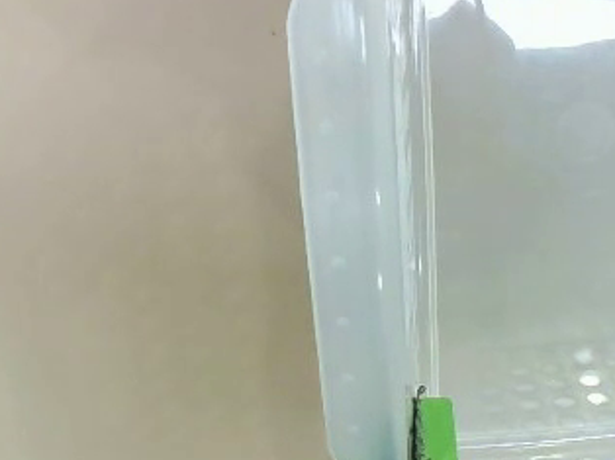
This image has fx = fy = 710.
### Please tell me whether the spot at (249, 337) or the basket at (353, 243) is farther from the camera.
spot at (249, 337)

### I want to know how far the spot at (304, 343) is from the camera. Use cm. Just the number.
22.8

### I'd like the distance from the camera to the spot at (425, 230). Use cm. Just the number.
20.4

### Less than 40 cm between the lens and the spot at (122, 253)? Answer yes or no.
yes

### What distance is there between the spot at (298, 300) and the basket at (353, 243)? Use cm. Just the number.
12.4

### Can you see whether the spot at (298, 300) or the spot at (371, 370) is farther from the camera?
spot at (298, 300)

